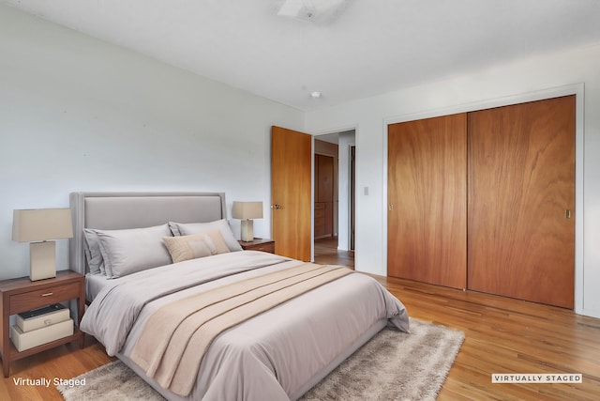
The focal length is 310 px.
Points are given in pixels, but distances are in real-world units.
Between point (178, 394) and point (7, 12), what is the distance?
2991mm

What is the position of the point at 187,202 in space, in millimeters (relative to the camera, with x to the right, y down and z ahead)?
(-1258, 21, 3398)

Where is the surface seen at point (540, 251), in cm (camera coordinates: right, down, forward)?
(254, 53, 322)

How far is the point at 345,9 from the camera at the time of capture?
91.6 inches

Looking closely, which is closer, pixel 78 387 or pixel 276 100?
pixel 78 387

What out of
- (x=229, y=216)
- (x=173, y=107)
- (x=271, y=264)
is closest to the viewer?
(x=271, y=264)

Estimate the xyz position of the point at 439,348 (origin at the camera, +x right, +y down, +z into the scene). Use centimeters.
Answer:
(104, 111, 229)

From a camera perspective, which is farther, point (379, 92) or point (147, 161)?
point (379, 92)

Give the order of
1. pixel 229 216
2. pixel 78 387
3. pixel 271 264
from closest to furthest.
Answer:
1. pixel 78 387
2. pixel 271 264
3. pixel 229 216

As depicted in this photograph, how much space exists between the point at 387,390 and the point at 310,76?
3225 millimetres

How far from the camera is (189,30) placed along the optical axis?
2.64 m

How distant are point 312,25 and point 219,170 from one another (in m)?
2.06

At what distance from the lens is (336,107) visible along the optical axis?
480 cm

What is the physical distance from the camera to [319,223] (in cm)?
785

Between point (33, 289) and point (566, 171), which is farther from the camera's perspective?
point (566, 171)

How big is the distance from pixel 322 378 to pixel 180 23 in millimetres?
2883

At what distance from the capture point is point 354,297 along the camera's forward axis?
7.04 ft

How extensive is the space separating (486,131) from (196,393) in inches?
149

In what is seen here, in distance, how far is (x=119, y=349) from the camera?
1896 mm

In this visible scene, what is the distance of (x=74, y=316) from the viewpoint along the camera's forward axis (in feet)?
8.07

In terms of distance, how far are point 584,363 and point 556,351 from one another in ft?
0.58

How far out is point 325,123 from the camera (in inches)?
195

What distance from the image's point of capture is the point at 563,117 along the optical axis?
3.07 metres
